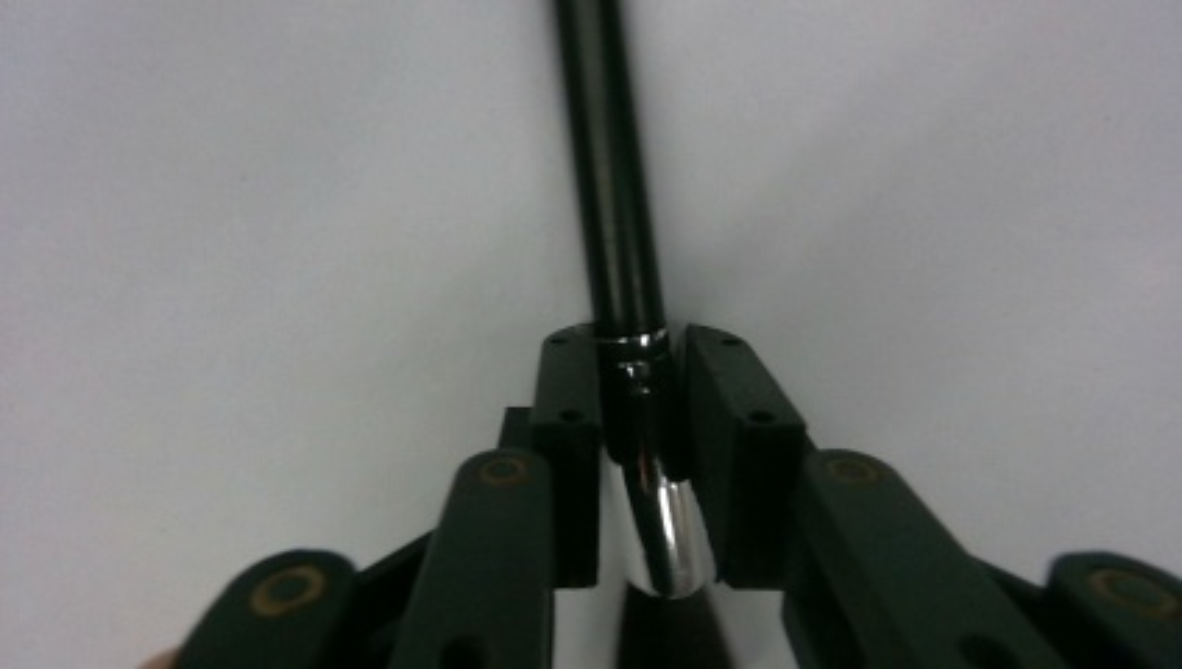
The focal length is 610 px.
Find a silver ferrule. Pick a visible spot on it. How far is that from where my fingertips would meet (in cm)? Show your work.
Where the fingertips would meet: at (645, 368), depth ≈ 11.2 cm
Silver ferrule: at (667, 550), depth ≈ 9.4 cm
Forward = object depth - fingertip depth = 9.4 - 11.2 = -1.8 cm
Right of the fingertips ≈ 0.2 cm
Down from the fingertips ≈ 2.8 cm
Total distance = sqrt(forward^2 + right^2 + down^2) = sqrt((-1.8)^2 + 0.2^2 + 2.8^2) = 3.3 cm
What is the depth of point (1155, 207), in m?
0.109
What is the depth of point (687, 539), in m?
0.095
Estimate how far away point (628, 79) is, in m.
0.089
